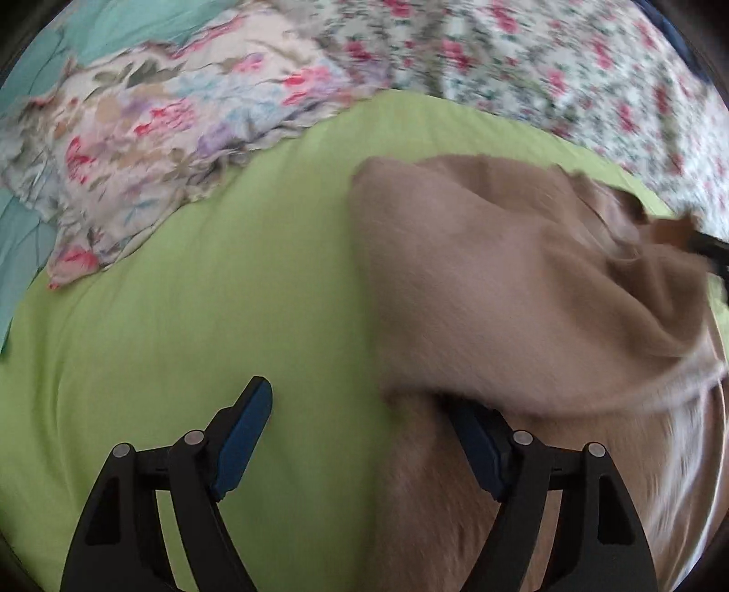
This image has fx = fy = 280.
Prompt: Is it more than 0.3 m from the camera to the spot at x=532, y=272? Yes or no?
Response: No.

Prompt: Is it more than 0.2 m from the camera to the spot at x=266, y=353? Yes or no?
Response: No.

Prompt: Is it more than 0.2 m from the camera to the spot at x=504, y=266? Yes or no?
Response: No.

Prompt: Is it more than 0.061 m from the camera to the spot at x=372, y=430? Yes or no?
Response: Yes.

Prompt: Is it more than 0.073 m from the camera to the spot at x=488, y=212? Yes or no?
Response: Yes.

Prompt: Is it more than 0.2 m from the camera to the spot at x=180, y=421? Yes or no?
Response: No.

